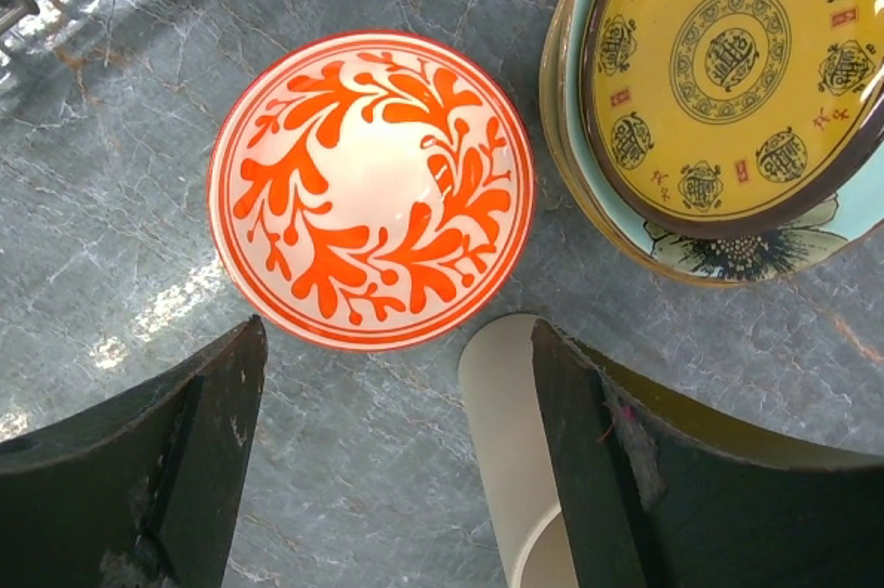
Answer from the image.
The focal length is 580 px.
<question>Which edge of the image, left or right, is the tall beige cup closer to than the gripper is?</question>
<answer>right</answer>
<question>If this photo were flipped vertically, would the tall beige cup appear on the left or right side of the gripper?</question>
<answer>right</answer>
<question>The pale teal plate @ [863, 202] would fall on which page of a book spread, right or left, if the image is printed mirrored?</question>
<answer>left</answer>
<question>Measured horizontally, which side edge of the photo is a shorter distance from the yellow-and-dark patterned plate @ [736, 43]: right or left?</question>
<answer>right</answer>
